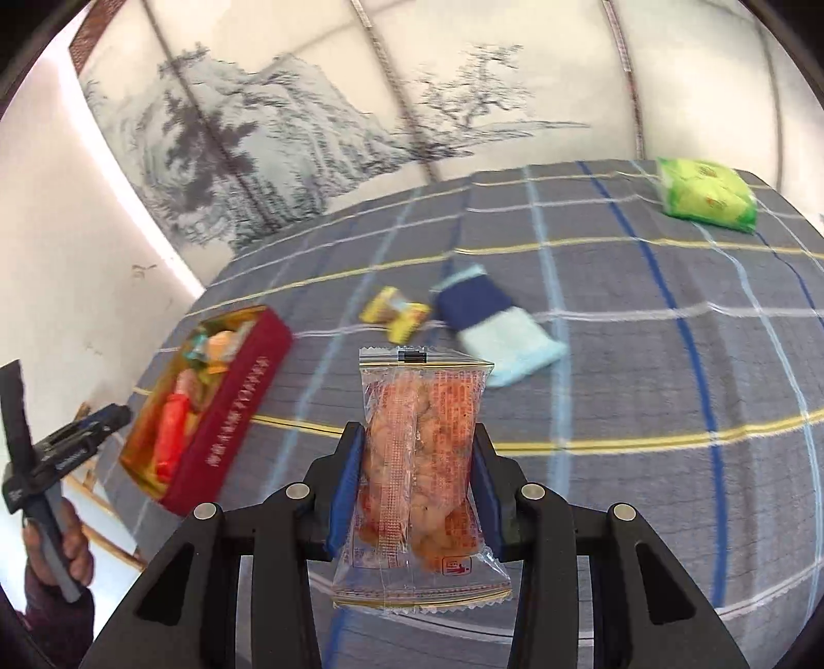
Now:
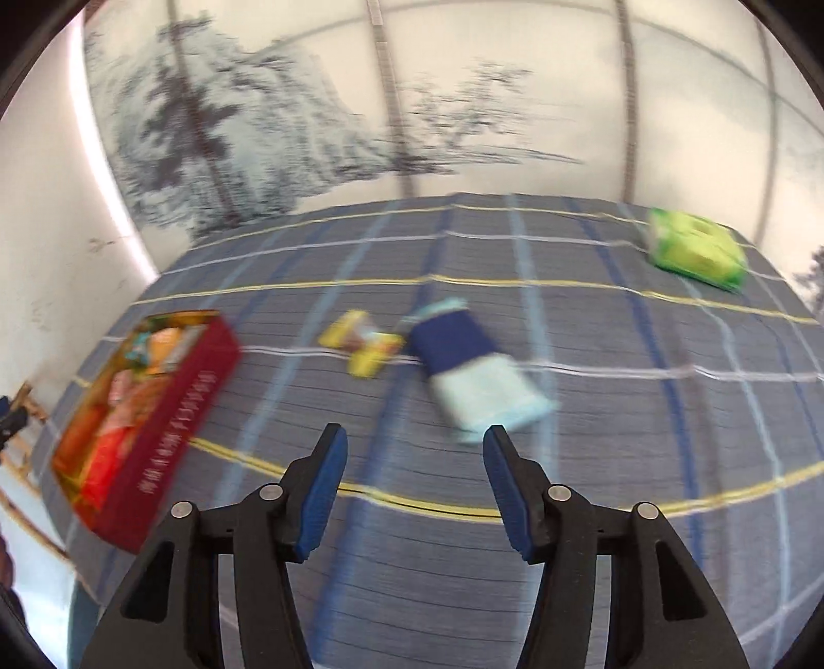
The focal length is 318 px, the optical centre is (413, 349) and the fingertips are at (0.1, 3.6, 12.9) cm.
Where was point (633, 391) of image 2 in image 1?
[645, 331]
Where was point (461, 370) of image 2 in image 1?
[481, 326]
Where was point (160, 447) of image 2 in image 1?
[225, 425]
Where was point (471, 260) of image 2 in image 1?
[490, 231]
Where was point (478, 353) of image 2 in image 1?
[496, 310]
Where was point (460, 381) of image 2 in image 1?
[481, 335]
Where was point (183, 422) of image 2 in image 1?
[243, 402]
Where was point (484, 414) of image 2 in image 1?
[504, 361]
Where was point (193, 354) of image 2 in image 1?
[249, 345]
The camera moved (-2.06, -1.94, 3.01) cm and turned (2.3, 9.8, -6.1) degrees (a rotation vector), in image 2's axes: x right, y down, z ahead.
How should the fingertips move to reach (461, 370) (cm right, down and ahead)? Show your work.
Match in image 1: (481, 326)
Lens distortion: small
With the camera's turn undone = (481, 326) rotated by (-2.3, -9.8, 6.1) degrees = (427, 343)
Parallax in x = 427 - 461 = -34 px
Pixels from centre = 427 - 413 = 14 px
Depth = (focal length * move right - pixels from centre * move ahead) / parallax = (318 * (-2.06) - 14 * 3.01) / (-34) = (-655.08 - 42.14) / (-34) = -697.22 / (-34) = 20.5 cm
Right of the camera = (x - centre x) * depth / focal length = (461 - 413) * 20.5 / 318 = 3.1 cm
Down from the camera = (y - centre y) * depth / focal length = (370 - 349) * 20.5 / 318 = 1.4 cm
From the fingertips = (right, down, depth) - fingertips = (3.1, 1.4, 20.5) - (0.1, 3.6, 12.9) = (3.0, -2.2, 7.6) cm
Would closing now pinch that exact spot? no
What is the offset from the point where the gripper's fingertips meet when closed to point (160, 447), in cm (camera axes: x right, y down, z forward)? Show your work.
Match in image 1: (225, 425)
Lens distortion: too large to triangulate
Estimated depth ≈ 18.0 cm
Right of the camera ≈ -19.6 cm
Down from the camera ≈ 7.7 cm
From the fingertips = (right, down, depth) - fingertips = (-19.6, 7.7, 18.0) - (0.1, 3.6, 12.9) = (-19.7, 4.1, 5.1) cm
Would closing now pinch that exact spot? no
